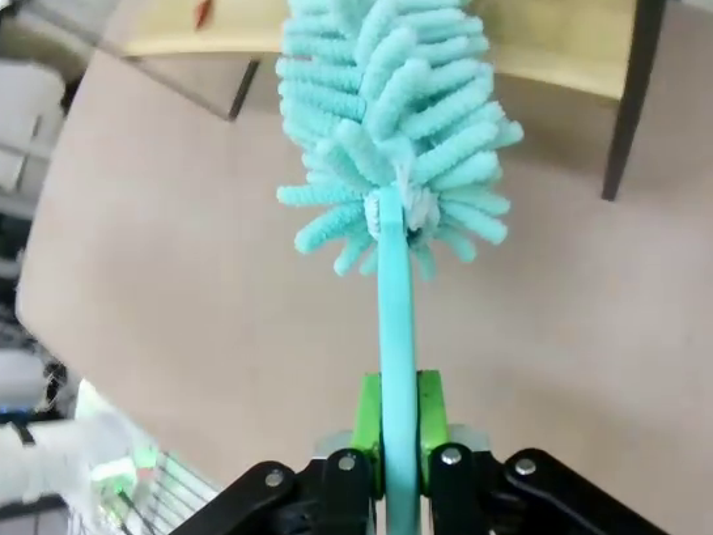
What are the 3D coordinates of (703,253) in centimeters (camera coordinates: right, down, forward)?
(26.1, -1.2, 29.1)

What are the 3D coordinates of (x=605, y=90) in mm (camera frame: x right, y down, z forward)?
(118, -83, 193)

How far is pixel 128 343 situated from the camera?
1.674 ft

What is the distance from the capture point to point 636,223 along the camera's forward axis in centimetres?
31.7

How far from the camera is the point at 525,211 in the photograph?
1.163 ft

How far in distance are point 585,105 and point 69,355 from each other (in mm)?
666

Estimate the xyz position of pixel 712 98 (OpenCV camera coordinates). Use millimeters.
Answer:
(295, -139, 295)

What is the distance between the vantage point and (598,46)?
0.196m

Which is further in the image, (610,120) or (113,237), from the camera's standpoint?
(113,237)

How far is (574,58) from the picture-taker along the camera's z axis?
0.656 ft

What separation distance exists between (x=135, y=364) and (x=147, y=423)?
0.229 feet

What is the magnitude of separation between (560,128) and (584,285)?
0.127 meters

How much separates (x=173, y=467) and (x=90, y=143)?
0.490 meters

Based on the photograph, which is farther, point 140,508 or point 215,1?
point 140,508

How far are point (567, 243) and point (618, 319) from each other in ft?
0.227

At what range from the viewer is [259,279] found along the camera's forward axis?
0.445 metres

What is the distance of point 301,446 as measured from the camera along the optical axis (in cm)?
40.2

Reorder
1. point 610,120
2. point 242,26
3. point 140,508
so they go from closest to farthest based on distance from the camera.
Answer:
point 242,26
point 610,120
point 140,508

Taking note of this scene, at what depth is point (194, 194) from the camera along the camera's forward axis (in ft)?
1.631

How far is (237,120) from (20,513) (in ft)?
7.043

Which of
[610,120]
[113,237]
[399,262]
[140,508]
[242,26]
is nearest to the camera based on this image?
[399,262]

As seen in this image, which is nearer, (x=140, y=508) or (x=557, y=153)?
(x=557, y=153)

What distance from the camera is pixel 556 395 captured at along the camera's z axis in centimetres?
32.4
